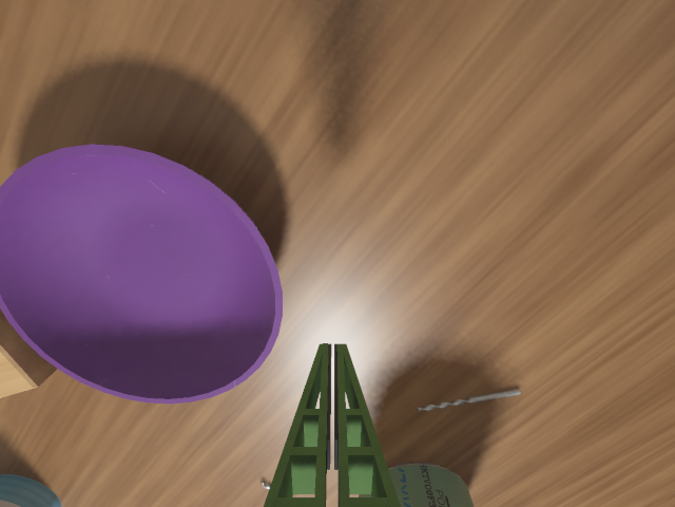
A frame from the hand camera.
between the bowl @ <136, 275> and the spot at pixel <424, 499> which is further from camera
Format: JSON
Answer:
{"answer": "spot at pixel <424, 499>"}
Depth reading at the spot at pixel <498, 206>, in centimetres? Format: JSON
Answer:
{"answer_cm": 15.3}
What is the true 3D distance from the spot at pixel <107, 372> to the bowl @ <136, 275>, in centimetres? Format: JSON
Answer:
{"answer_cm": 4.7}
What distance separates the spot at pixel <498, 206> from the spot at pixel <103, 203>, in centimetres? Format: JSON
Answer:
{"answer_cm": 17.1}
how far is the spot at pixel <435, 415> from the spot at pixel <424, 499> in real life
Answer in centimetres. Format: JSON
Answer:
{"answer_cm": 4.5}
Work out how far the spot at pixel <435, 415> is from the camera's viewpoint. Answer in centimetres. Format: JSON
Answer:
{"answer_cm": 20.4}
